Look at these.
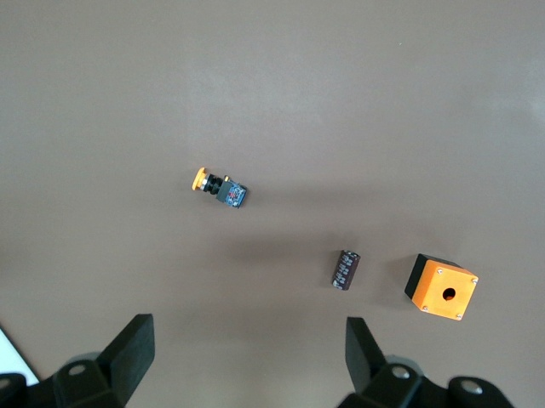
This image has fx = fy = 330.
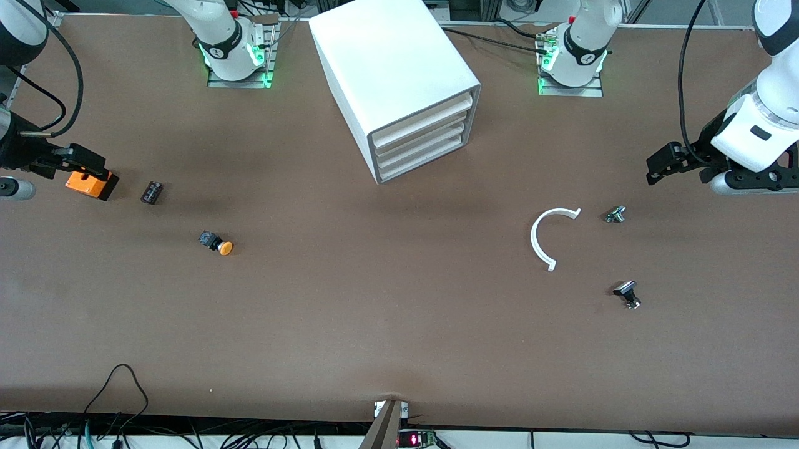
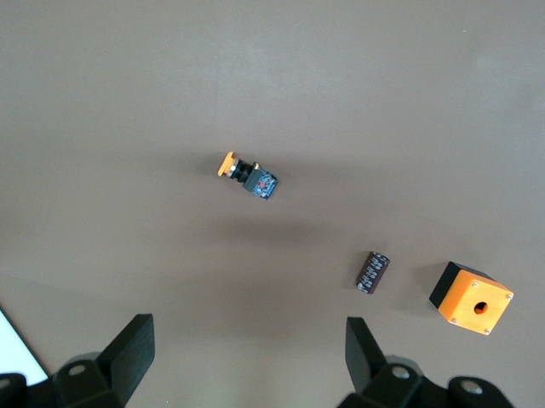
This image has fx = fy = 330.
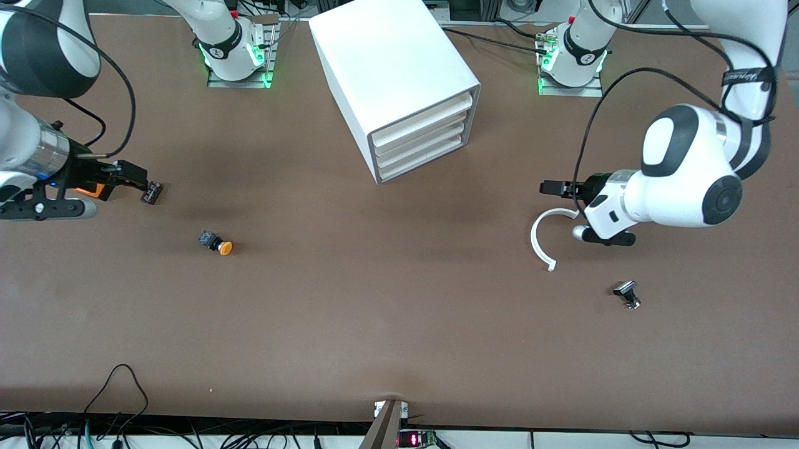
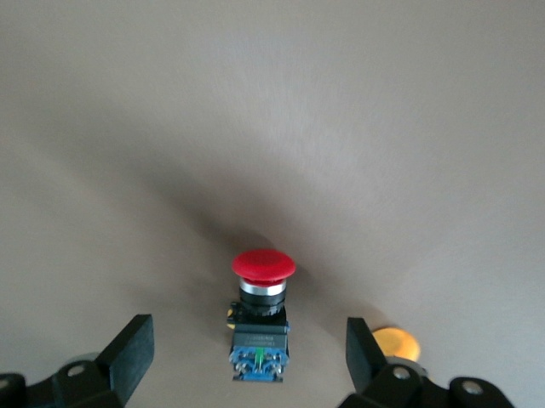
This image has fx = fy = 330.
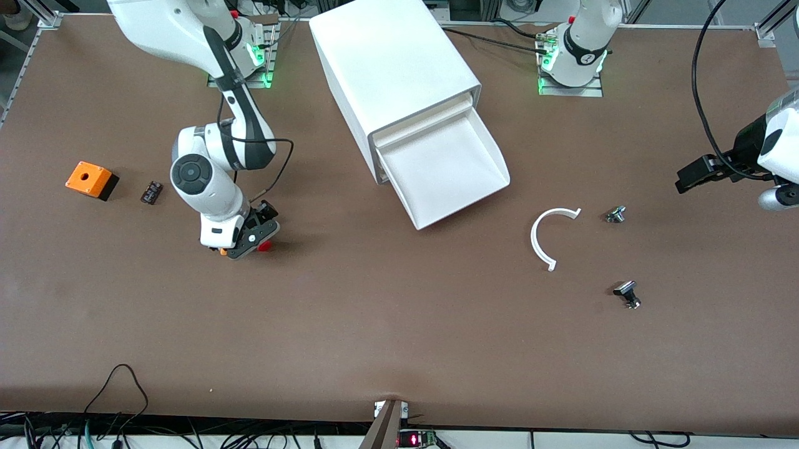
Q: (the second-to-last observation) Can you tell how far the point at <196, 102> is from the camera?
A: approximately 20.0 cm
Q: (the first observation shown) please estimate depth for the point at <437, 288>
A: approximately 51.1 cm
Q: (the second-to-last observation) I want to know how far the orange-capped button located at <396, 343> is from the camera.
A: approximately 20.9 cm
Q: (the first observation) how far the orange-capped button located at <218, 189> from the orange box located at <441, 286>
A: approximately 37.9 cm
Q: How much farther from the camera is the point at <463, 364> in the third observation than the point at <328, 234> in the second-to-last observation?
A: 37.3 cm
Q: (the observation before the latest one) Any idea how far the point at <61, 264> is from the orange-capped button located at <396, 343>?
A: approximately 22.2 cm
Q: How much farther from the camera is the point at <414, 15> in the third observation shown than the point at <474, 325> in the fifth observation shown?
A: 20.7 cm
